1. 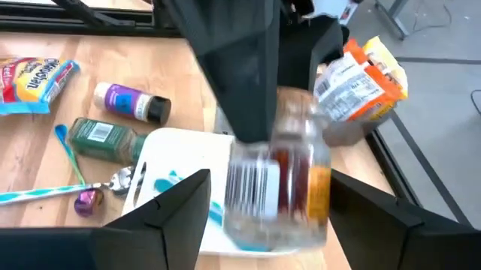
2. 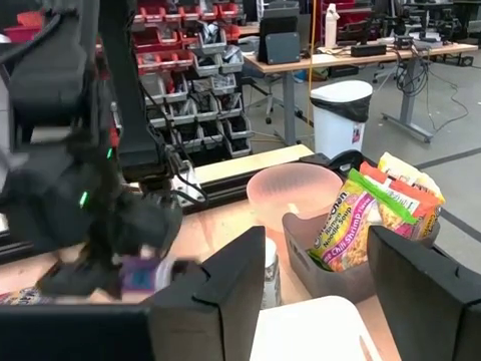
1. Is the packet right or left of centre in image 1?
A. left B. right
A. left
